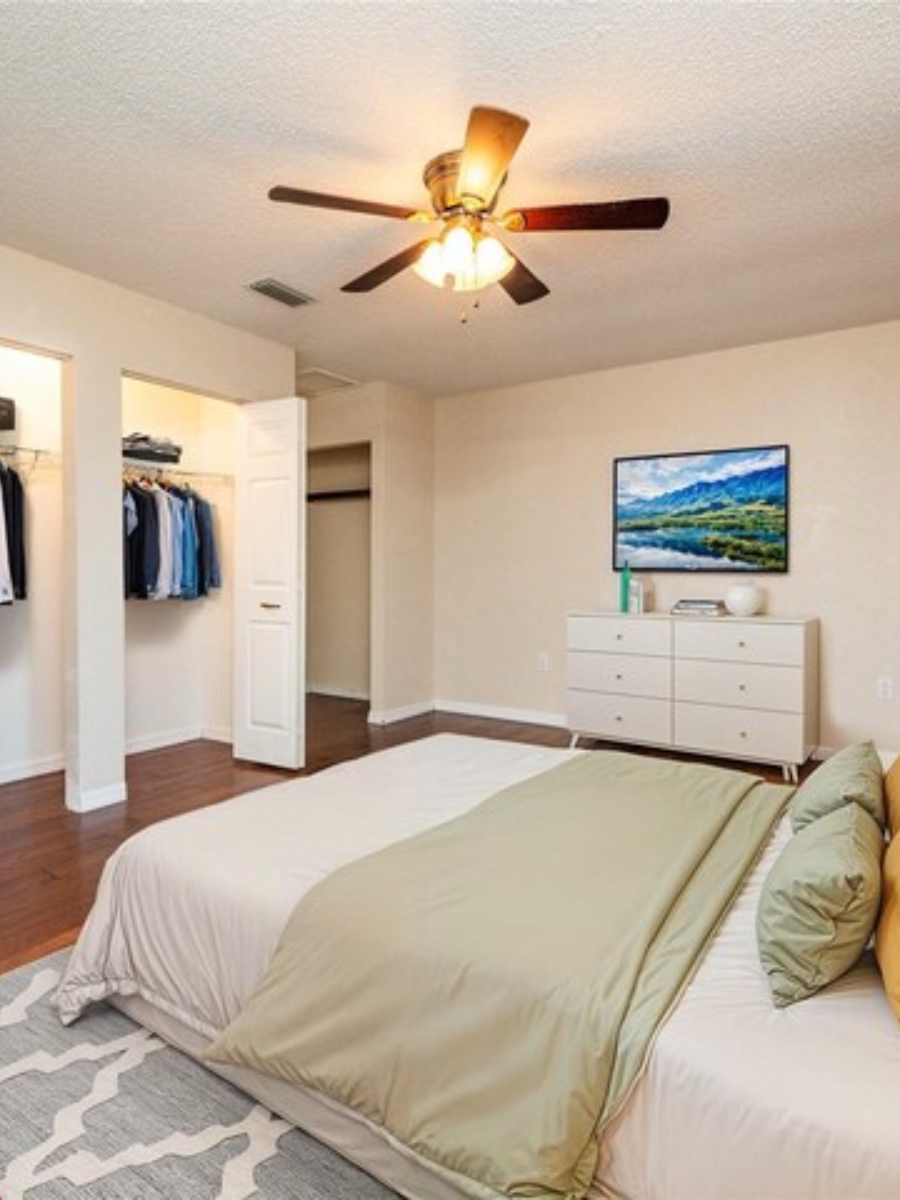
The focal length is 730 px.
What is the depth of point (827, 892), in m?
1.216
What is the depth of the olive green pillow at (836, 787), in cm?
178.0
